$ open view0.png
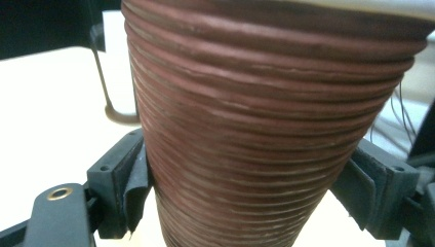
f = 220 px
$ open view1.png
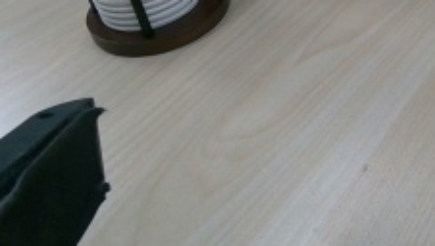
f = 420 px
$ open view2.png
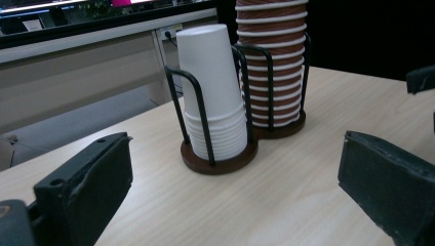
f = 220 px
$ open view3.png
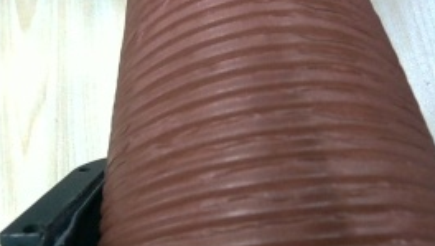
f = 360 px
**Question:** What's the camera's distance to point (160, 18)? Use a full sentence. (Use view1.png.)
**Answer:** The distance between the camera and point (160, 18) comes out to 10.9 inches.

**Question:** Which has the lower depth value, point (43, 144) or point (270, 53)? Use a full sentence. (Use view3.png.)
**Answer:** Comparing point (43, 144) and point (270, 53), the smaller distance from the camera belongs to point (270, 53).

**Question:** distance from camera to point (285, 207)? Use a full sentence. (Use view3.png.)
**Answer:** Point (285, 207) appears at a camera distance of 1.9 inches.

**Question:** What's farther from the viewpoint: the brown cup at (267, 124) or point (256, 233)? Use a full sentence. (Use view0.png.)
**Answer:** Of the two, the brown cup at (267, 124) and point (256, 233), the farther is point (256, 233).

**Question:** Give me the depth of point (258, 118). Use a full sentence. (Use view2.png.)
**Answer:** The distance between the camera and point (258, 118) comes out to 12.4 inches.

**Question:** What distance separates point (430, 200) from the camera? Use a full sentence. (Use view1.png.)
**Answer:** Along the camera's viewing axis, point (430, 200) is 6.7 inches out.

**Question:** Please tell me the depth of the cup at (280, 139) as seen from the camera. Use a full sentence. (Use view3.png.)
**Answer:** Relative to the camera, the cup at (280, 139) sits at a depth of 2.1 inches.

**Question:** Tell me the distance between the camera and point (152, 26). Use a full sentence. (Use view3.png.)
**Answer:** Seen from the camera, point (152, 26) lies at a depth of 3.0 inches.

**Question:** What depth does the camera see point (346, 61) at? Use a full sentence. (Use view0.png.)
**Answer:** Along the camera's viewing axis, point (346, 61) is 1.6 inches out.

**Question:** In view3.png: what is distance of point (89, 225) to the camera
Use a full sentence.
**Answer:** The estimated depth of point (89, 225) from the camera is 2.8 inches.

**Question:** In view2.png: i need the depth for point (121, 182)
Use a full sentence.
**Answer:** The image puts point (121, 182) at a depth of 3.2 inches.

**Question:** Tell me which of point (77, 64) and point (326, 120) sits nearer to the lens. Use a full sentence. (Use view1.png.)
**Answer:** Comparing point (77, 64) with point (326, 120), the nearer to the camera is point (326, 120).

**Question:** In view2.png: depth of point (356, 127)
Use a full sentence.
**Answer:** The distance between the camera and point (356, 127) comes out to 12.3 inches.

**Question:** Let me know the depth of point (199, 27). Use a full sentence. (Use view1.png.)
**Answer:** Seen from the camera, point (199, 27) lies at a depth of 11.0 inches.

